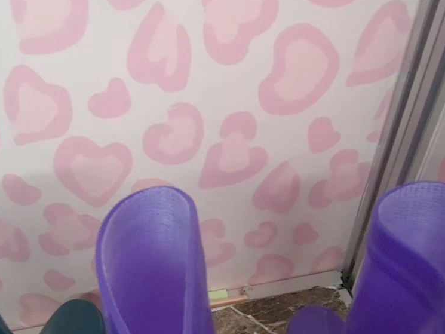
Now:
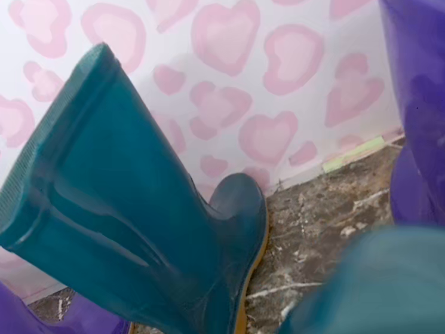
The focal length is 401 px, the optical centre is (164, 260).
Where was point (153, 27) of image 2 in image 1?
[9, 137]
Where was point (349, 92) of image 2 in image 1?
[204, 248]
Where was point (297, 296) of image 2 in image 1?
out of view
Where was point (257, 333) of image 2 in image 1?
out of view
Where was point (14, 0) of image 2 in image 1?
out of view
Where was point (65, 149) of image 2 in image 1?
out of view
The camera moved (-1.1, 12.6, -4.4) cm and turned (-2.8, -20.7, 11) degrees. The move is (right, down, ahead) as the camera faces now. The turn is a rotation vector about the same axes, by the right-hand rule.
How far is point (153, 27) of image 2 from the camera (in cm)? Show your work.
In image 1: (9, 137)
Lens distortion: small, but non-square pixels can throw off triangulation
Depth: about 42.6 cm
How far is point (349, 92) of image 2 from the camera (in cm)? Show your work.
In image 1: (204, 248)
Lens distortion: small, but non-square pixels can throw off triangulation
Depth: about 47.6 cm
